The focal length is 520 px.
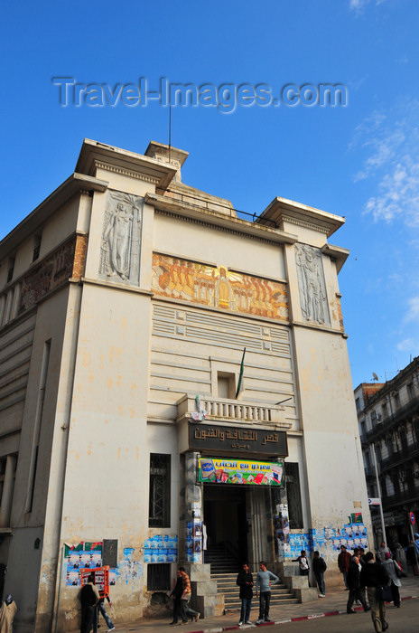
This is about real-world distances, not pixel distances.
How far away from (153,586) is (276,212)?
1482 cm

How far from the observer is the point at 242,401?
17.2 metres

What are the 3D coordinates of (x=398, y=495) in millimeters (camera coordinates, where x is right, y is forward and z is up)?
(12479, 34000, -11764)

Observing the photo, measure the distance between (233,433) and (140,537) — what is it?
4.04 metres

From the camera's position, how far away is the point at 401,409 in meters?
34.1

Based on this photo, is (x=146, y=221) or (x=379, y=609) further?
(x=146, y=221)

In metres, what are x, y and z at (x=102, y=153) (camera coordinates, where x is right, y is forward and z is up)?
(-3.79, 18.27, 5.78)

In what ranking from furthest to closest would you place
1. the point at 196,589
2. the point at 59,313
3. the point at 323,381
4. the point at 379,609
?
1. the point at 323,381
2. the point at 59,313
3. the point at 196,589
4. the point at 379,609

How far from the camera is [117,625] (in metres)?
13.2

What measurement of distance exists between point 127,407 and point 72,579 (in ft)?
15.8

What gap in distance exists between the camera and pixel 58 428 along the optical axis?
1464 centimetres

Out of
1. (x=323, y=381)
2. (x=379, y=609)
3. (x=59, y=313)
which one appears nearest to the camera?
(x=379, y=609)

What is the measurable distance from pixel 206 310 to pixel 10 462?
27.1 feet

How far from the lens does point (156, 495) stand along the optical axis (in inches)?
616

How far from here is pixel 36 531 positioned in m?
13.9

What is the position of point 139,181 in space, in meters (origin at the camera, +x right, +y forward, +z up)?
(-2.60, 19.12, 5.01)

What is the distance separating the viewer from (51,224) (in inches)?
768

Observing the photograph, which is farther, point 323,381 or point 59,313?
point 323,381

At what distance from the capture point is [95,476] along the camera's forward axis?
14.5m

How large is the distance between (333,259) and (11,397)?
1442cm

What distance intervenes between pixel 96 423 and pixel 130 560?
3861mm

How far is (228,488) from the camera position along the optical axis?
59.7 feet
